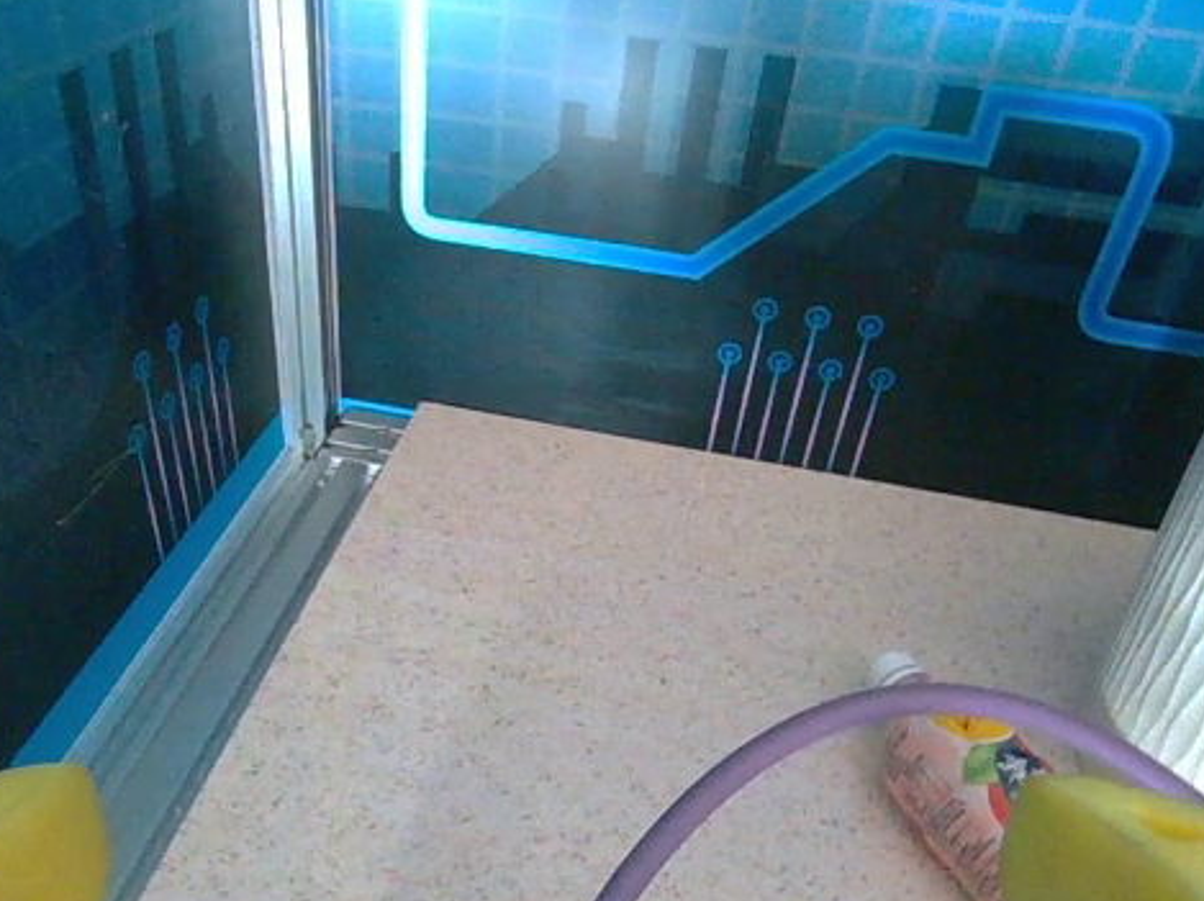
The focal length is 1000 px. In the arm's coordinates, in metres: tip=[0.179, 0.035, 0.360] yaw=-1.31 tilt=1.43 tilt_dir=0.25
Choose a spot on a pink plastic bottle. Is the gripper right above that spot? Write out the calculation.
Pink plastic bottle: at (951, 771)
Going straight down, the gripper lands: below the picture
Offset right in the picture ≈ 0.222 m
Offset up in the picture ≈ 0.251 m
Picture right, in the arm's axes = (cos(yaw), sin(yaw)) = (cos(-1.31), sin(-1.31)) = (0.258, -0.966)
Picture up, in the arm's axes = (-sin(yaw), cos(yaw)) = (0.966, 0.258)
Move = offset right × picture right + offset up × picture up = 0.222 × (0.258, -0.966) + 0.251 × (0.966, 0.258) = (0.300, -0.150) m
New position = tip + move = (0.179, 0.035) + (0.300, -0.150) = (0.479, -0.115) m
Distance to move = √(0.300² + (-0.150)²) = 0.335 m
Lined up (within 0.02 m)? 0.335 ≥ 0.02, so no
